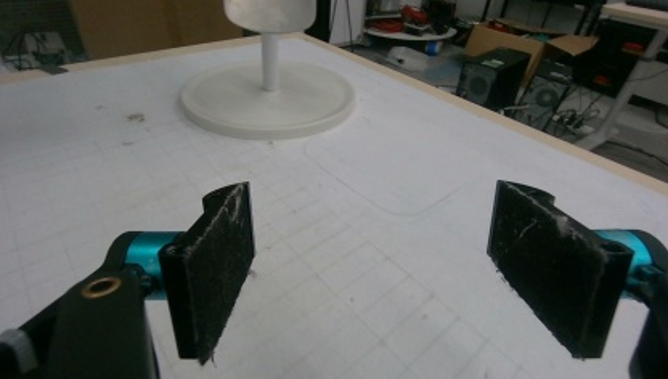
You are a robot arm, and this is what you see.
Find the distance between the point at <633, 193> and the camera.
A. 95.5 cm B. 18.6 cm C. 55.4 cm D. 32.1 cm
D
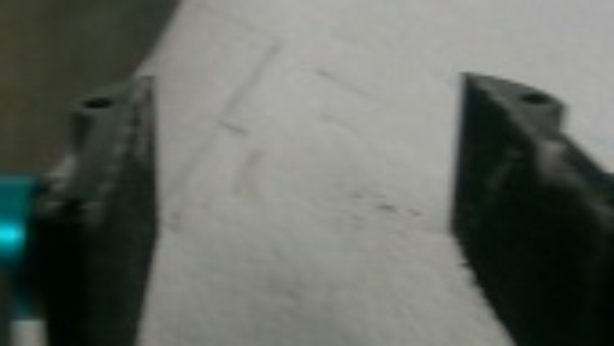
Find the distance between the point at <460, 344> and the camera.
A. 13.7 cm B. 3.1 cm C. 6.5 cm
A
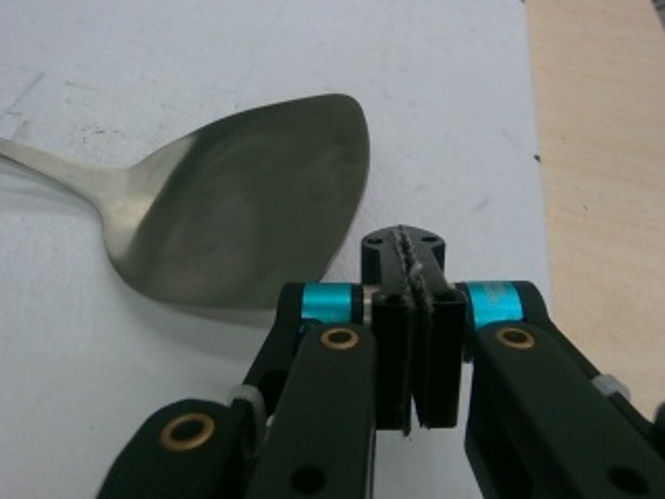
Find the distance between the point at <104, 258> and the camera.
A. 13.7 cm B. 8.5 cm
A
